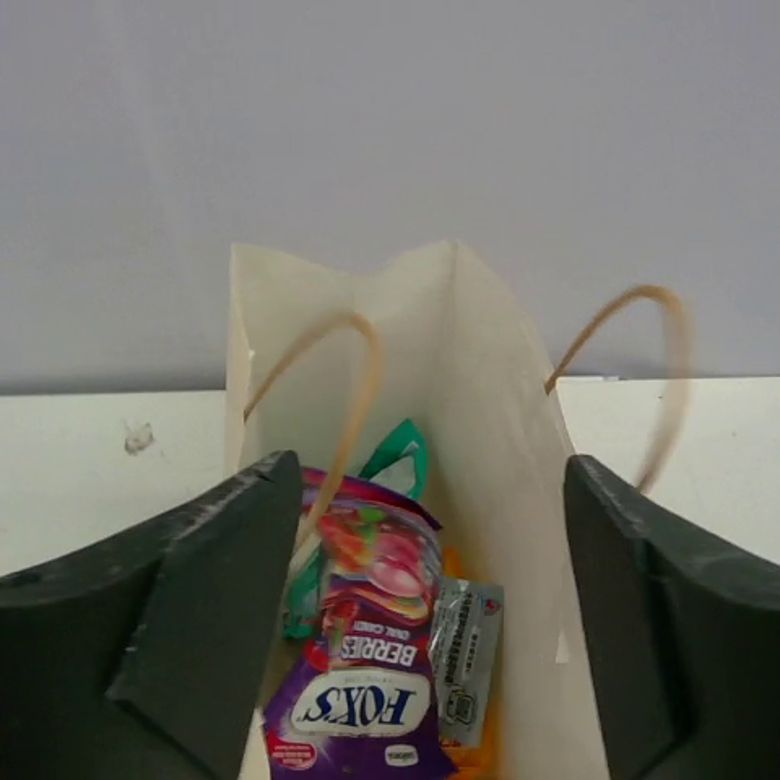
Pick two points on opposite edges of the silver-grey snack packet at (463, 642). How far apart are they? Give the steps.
True size ≈ 9.3 cm
Edge pixels: (449, 740), (472, 581)
Size in pixels = √((472 - 449)² + (740 - 581)²) = 161 px
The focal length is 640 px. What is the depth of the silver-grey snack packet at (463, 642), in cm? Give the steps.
Distance = focal length × true size / size in pixels = 640 × 9.3 / 161 = 37.0 cm
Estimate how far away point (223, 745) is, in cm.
10.2
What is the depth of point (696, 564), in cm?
8.0
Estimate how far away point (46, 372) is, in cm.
56.8
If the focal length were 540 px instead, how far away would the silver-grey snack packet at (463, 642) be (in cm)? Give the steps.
Distance = focal length × true size / size in pixels = 540 × 9.3 / 161 = 31.2 cm
